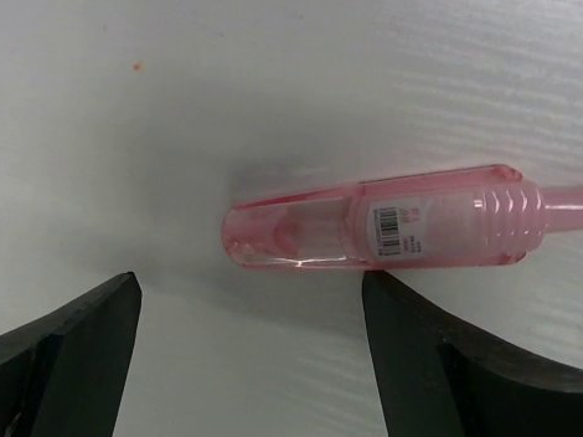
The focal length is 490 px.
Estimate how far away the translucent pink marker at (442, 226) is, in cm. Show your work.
True span ≈ 2.6 cm
Edge pixels: (438, 173), (446, 266)
Apparent span = √((446 - 438)² + (266 - 173)²) = 93 px
Depth = focal length × true span / apparent span = 490 × 2.6 / 93 = 13.7 cm
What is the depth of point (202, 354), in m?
0.174
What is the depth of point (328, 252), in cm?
14.8
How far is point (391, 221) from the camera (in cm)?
13.8
